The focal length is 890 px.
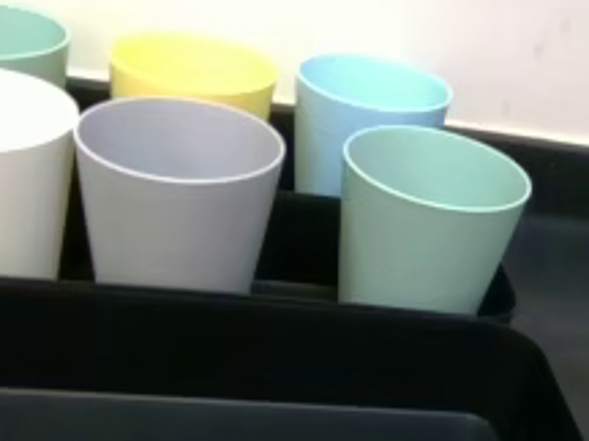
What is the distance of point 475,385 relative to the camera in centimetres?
35.6

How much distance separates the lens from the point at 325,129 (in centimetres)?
43.0

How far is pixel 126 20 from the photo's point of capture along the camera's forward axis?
49.1 cm

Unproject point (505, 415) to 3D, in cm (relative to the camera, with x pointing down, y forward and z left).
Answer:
(8.0, 35.2, -8.7)

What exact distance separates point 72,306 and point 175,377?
48 mm

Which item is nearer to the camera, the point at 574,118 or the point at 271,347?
the point at 271,347

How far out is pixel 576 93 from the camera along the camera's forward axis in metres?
0.517

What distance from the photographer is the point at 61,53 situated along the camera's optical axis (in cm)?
43.0

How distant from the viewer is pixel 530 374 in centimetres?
34.3

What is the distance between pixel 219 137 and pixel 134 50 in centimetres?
10.9

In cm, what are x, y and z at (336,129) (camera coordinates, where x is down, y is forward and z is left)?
(-4.2, 42.6, -2.2)

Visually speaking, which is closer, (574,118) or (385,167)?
(385,167)

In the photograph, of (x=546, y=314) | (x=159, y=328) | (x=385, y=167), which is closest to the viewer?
(x=159, y=328)

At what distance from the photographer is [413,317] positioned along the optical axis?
1.118 feet

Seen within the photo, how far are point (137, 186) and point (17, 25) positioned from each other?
189 millimetres

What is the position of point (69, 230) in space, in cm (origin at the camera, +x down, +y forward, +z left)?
(0.5, 38.4, 9.1)

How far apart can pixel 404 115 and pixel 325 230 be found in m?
0.065

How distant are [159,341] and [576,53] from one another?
1.005ft

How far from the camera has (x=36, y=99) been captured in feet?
1.221

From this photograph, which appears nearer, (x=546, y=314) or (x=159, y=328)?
(x=159, y=328)

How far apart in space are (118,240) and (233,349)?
0.058 m

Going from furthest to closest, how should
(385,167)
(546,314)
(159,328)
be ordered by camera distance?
(546,314) → (385,167) → (159,328)

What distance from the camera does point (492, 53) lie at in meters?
0.504
